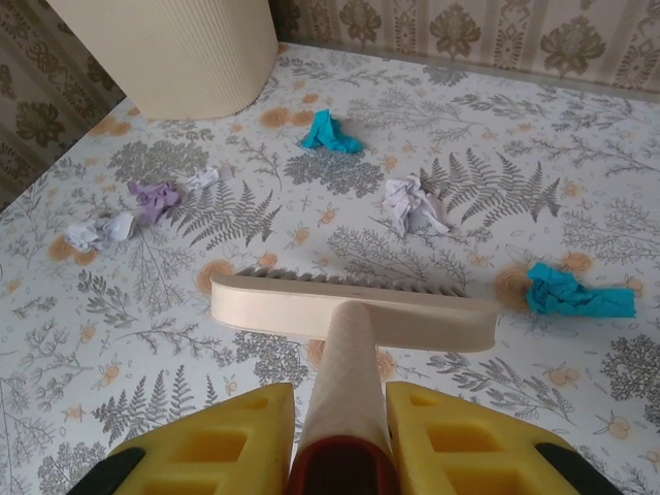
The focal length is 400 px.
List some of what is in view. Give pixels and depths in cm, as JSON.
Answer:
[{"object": "cream brush", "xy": [351, 315], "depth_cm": 17.7}]

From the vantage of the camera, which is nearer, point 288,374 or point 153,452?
point 153,452

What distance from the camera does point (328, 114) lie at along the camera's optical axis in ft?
1.354

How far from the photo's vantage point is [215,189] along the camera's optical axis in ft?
1.591

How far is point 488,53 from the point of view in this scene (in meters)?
0.523

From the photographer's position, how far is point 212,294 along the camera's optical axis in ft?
0.701

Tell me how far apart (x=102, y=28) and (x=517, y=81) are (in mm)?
488

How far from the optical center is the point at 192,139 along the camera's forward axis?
0.543 m

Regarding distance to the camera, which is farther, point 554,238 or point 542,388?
point 554,238

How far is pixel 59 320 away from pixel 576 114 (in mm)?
604

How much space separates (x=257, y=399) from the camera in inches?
3.18

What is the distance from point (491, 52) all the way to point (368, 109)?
181mm

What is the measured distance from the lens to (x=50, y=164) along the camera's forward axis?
2.103 ft

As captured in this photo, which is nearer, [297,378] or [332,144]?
[297,378]

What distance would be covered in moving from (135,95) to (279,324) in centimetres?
49.4

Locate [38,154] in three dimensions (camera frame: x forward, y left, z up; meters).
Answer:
(0.623, 0.461, 0.146)

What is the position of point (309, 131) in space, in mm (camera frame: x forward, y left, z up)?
(507, 29, 146)

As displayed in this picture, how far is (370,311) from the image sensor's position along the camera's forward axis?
0.197 m
